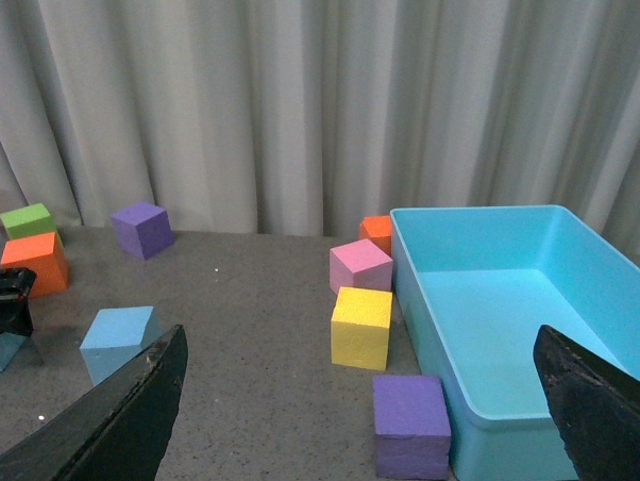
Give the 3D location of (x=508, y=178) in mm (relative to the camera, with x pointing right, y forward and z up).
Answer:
(313, 703, 103)

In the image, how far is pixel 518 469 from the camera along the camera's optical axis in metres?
0.331

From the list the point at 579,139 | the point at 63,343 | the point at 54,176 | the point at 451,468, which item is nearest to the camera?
the point at 451,468

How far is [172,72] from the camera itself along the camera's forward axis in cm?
59.8

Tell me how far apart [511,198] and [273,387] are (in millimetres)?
512

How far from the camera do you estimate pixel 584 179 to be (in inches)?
26.24

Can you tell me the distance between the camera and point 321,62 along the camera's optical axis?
23.43 inches

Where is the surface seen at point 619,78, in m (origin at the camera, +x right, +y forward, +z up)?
(0.419, 0.590, 0.227)

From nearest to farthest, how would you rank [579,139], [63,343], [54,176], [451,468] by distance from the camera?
[451,468], [63,343], [579,139], [54,176]

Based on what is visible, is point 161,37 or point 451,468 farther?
point 161,37

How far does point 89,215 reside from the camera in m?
0.729

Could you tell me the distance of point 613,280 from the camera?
46.6 centimetres

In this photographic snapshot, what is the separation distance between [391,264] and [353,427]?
8.06 inches

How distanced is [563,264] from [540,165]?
167mm

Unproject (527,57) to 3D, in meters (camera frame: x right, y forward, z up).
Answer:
(0.299, 0.607, 0.263)

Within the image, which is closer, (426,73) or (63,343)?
(63,343)

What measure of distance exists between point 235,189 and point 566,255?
485mm

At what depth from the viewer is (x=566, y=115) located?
591 mm

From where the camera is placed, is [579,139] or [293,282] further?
[579,139]

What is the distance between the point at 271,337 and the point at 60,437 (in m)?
0.440

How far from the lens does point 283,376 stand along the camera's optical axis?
44.7cm

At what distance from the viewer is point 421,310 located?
42.7 cm

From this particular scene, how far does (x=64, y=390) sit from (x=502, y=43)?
0.660m
